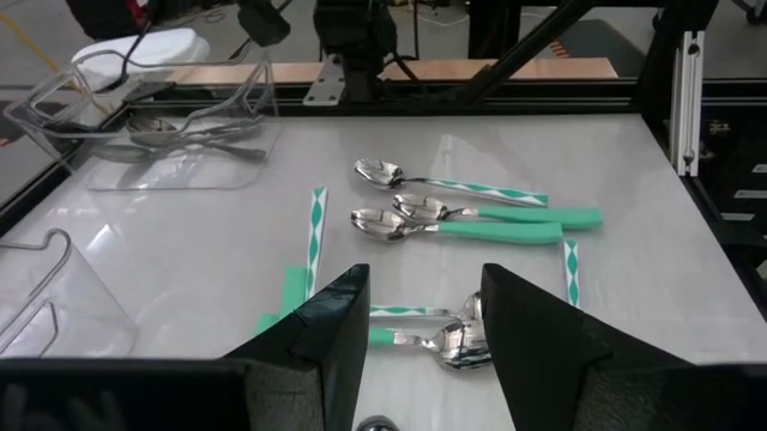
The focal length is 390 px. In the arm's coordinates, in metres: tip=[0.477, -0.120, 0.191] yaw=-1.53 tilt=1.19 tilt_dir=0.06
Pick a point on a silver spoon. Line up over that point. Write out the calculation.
Silver spoon: pixel (381, 172)
Spot straight below the gripper: below the image
Gap right in the image ≈ -0.026 m
Gap up in the image ≈ 0.278 m
Image right, in the arm's axes = (cos(yaw), sin(yaw)) = (cos(-1.53), sin(-1.53)) = (0.041, -0.999)
Image up, in the arm's axes = (-sin(yaw), cos(yaw)) = (0.999, 0.041)
Move = gap right × image right + gap up × image up = -0.026 × (0.041, -0.999) + 0.278 × (0.999, 0.041) = (0.277, 0.037) m
New position = tip + move = (0.477, -0.120) + (0.277, 0.037) = (0.754, -0.083) m
Distance to move = √(0.277² + 0.037²) = 0.279 m
Lined up to begin with (within 0.02 m)? 0.279 ≥ 0.02, so no
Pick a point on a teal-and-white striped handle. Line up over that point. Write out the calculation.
Teal-and-white striped handle: pixel (515, 196)
Spot straight below the gripper: below the image
Gap right in the image ≈ 0.106 m
Gap up in the image ≈ 0.230 m
Image right, in the arm's axes = (cos(yaw), sin(yaw)) = (cos(-1.53), sin(-1.53)) = (0.041, -0.999)
Image up, in the arm's axes = (-sin(yaw), cos(yaw)) = (0.999, 0.041)
Move = gap right × image right + gap up × image up = 0.106 × (0.041, -0.999) + 0.230 × (0.999, 0.041) = (0.234, -0.096) m
New position = tip + move = (0.477, -0.120) + (0.234, -0.096) = (0.711, -0.216) m
Distance to move = √(0.234² + (-0.096)²) = 0.253 m
Lined up to begin with (within 0.02 m)? 0.253 ≥ 0.02, so no
